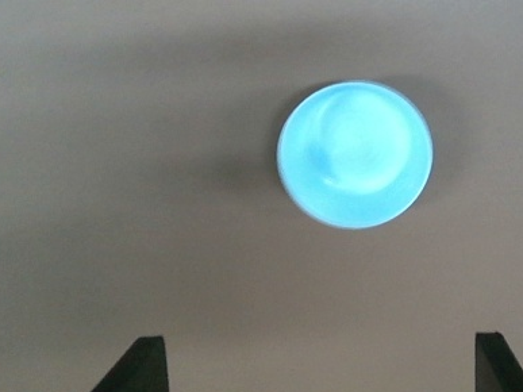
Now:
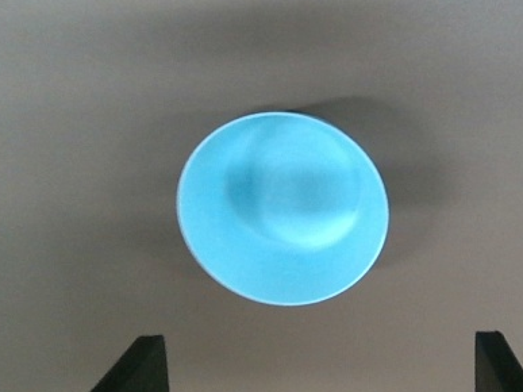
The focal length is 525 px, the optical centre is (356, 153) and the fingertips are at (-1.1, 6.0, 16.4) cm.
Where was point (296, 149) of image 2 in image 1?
[359, 116]
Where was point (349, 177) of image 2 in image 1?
[401, 139]
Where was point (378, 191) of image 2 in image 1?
[425, 151]
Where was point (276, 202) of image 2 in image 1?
[339, 158]
